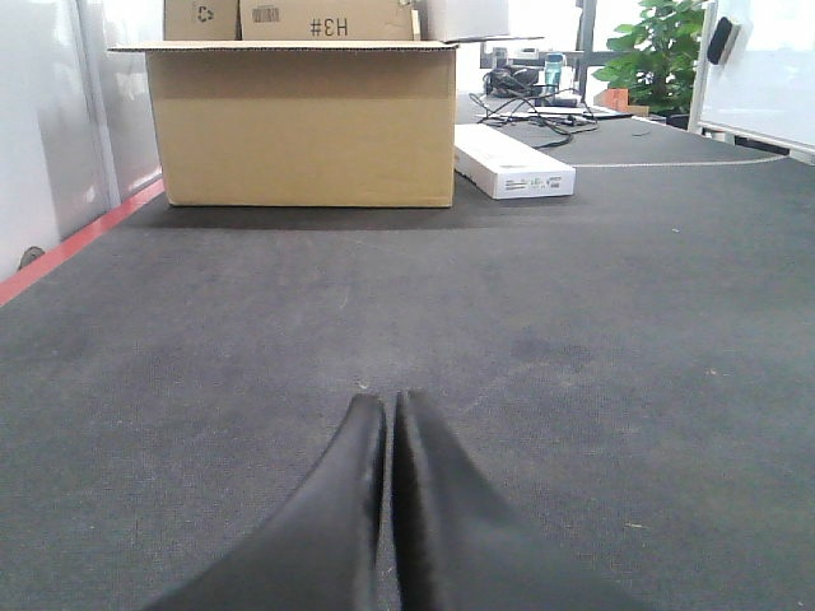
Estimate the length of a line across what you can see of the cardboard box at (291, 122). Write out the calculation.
Physical size ≈ 44.4 cm
Endpoints: (155, 122), (452, 124)
Size in pixels = √((452 − 155)² + (124 − 122)²) = 297 px
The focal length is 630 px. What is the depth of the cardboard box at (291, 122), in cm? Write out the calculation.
Depth = focal length × physical size / size in pixels = 630 × 44.4 / 297 = 94.2 cm
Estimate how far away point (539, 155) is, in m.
1.163
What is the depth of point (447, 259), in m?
0.773
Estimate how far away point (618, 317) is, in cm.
60.7
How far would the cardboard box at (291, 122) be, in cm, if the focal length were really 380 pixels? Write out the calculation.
Depth = focal length × physical size / size in pixels = 380 × 44.4 / 297 = 56.8 cm
